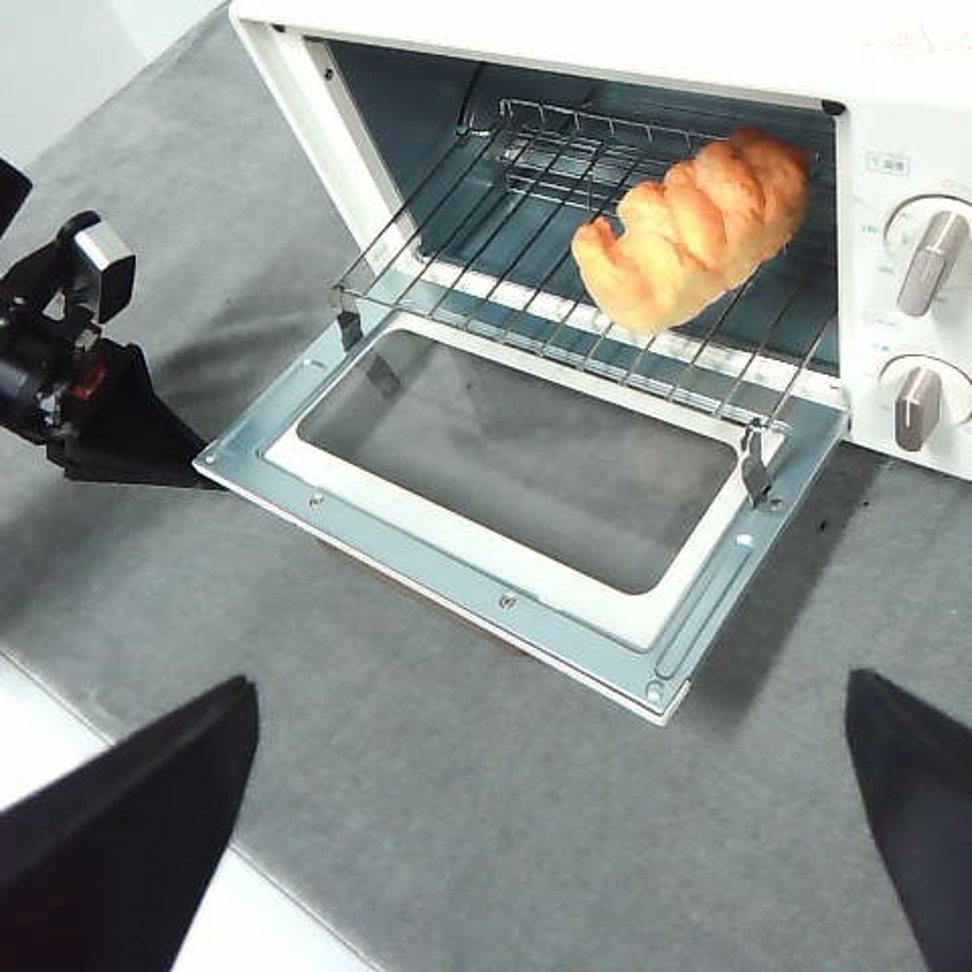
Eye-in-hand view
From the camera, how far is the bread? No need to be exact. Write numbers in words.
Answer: thirty-eight centimetres
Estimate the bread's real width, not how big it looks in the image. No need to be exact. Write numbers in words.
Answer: six centimetres
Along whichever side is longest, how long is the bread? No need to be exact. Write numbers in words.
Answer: eleven centimetres
